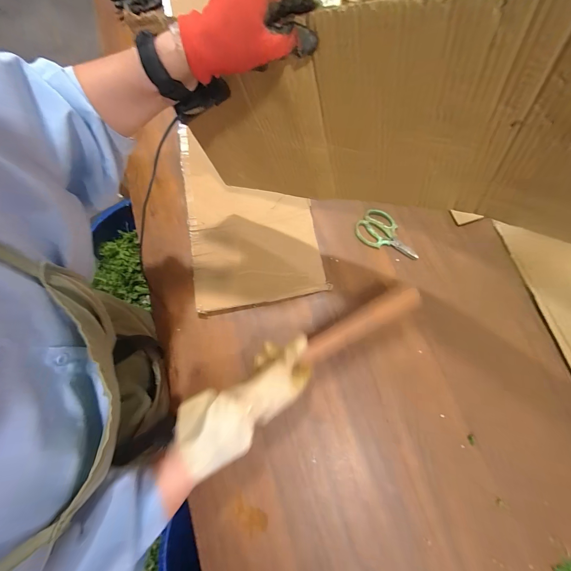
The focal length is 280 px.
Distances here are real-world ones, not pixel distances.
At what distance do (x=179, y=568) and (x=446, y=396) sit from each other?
806mm

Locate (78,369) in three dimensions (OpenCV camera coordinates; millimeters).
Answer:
(-208, 85, 280)

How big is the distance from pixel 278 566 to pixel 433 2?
0.812m

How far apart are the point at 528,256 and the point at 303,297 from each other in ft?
1.803

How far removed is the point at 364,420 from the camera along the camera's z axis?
571mm

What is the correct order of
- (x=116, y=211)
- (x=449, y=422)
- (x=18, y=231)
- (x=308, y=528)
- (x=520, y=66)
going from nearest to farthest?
(x=18, y=231) < (x=520, y=66) < (x=308, y=528) < (x=449, y=422) < (x=116, y=211)

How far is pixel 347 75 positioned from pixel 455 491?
725 mm

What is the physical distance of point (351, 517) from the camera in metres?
0.529

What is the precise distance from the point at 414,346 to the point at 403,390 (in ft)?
0.315

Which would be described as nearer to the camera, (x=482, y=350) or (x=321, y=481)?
(x=321, y=481)

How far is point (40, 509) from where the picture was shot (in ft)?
0.703

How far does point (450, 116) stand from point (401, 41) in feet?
0.350

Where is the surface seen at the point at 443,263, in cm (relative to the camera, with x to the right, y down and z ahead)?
(38.6, -5.5, 68.8)

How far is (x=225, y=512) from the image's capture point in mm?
531

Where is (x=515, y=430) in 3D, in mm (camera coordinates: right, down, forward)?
(473, 298, 584)

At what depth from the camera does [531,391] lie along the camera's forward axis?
0.607 m

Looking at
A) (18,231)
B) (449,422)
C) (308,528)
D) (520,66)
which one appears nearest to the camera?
(18,231)

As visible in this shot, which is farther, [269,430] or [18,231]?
[269,430]

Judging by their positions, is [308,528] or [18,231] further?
[308,528]

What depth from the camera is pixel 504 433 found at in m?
0.582

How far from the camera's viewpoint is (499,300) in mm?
664

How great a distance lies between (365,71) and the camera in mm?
315

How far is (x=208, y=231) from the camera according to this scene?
691mm
